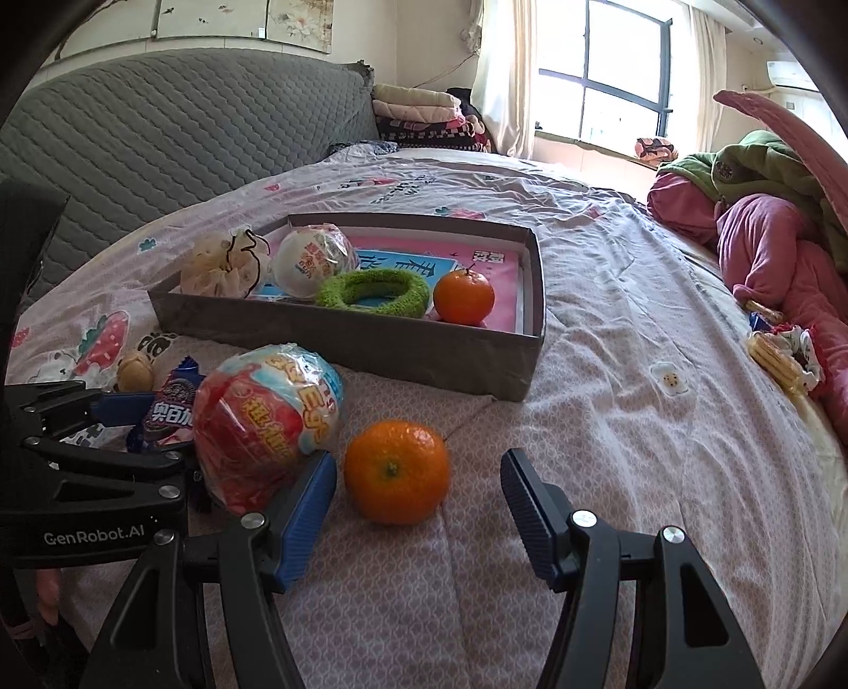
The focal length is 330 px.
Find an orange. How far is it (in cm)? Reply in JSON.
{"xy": [396, 462], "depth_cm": 10.6}
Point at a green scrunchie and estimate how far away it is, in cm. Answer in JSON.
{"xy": [384, 285], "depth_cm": 22.5}
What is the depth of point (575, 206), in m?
0.530
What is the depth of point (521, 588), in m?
0.092
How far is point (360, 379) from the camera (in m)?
0.170
